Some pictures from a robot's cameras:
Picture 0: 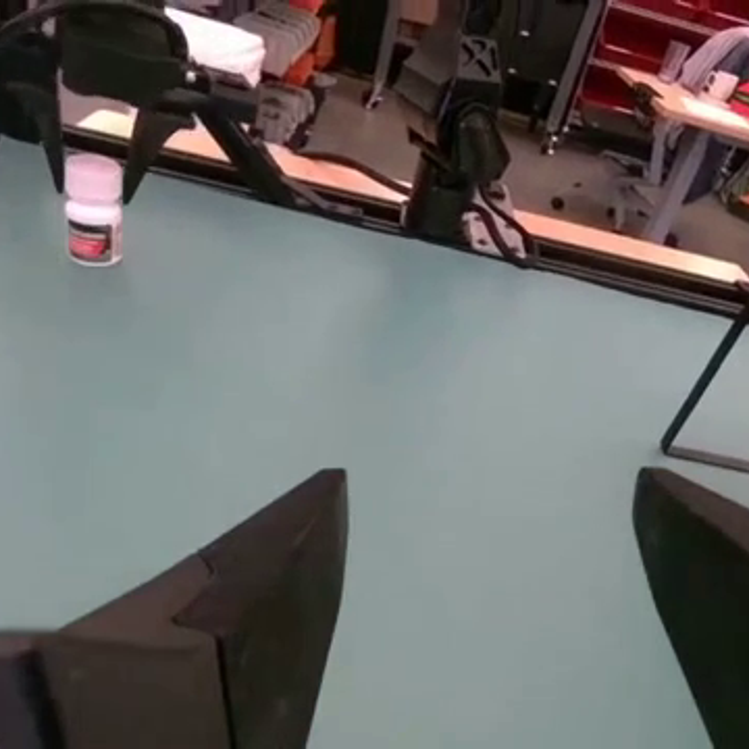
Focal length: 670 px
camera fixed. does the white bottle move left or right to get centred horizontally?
right
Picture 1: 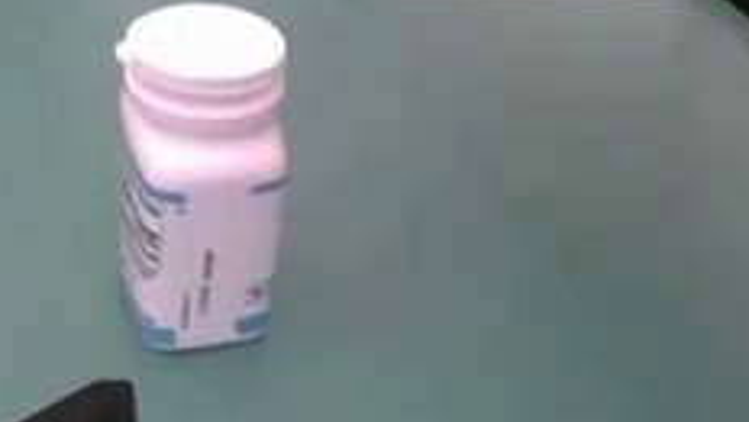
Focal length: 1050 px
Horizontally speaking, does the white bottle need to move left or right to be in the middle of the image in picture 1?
right
